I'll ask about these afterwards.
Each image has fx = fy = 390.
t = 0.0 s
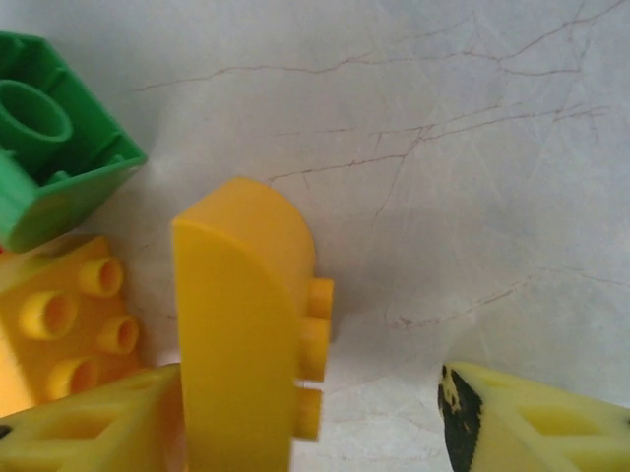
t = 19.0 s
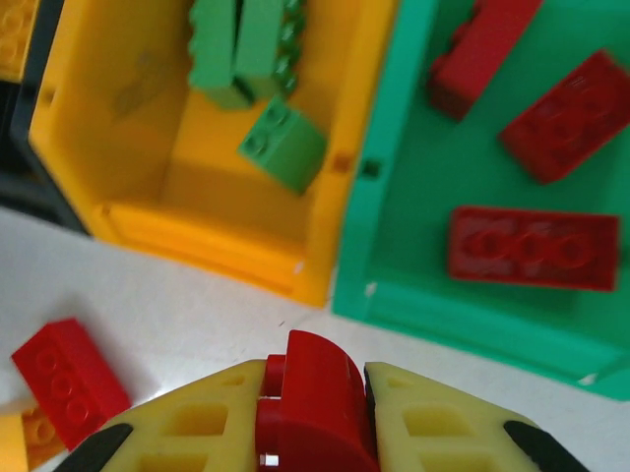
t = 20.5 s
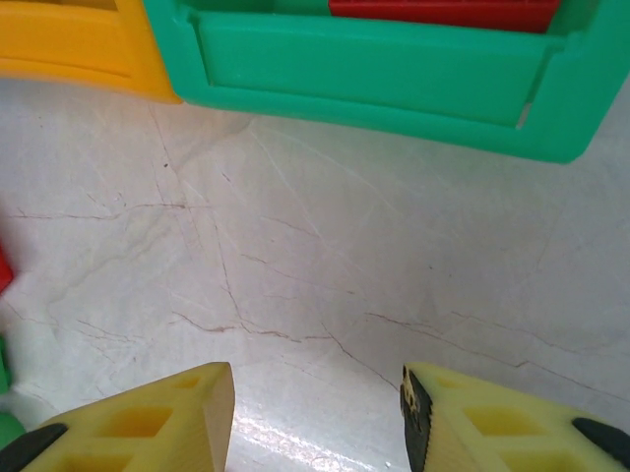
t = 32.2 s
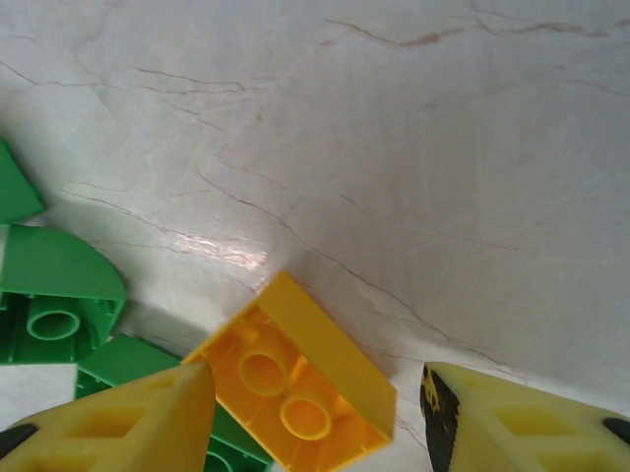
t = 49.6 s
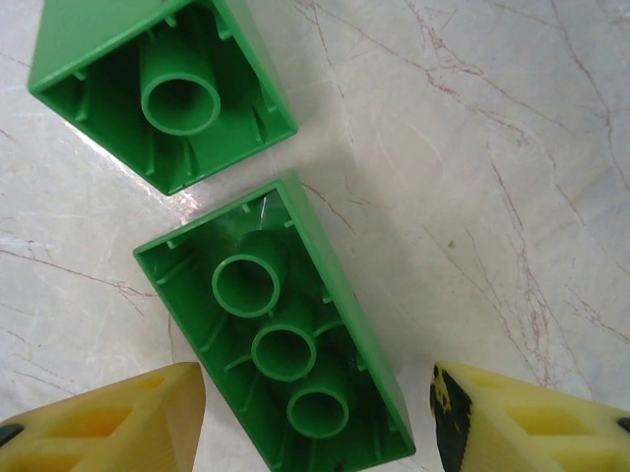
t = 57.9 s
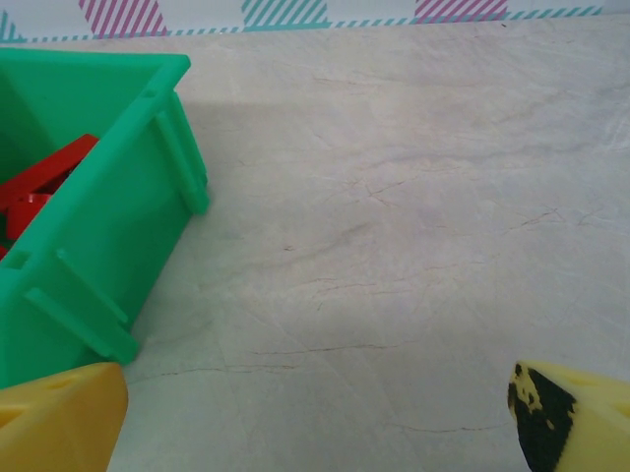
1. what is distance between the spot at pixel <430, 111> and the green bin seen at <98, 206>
The distance is about 22.1 centimeters.
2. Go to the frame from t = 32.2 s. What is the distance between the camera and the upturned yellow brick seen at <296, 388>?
Its depth is about 10.5 centimeters.
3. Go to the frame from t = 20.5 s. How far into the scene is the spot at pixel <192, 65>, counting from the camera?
The camera is 11.6 centimeters from the spot at pixel <192, 65>.
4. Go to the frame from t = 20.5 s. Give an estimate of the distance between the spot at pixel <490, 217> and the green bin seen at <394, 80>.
The distance is about 5.6 centimeters.
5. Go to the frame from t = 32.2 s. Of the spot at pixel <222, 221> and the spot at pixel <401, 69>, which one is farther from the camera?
The spot at pixel <222, 221> is more distant.
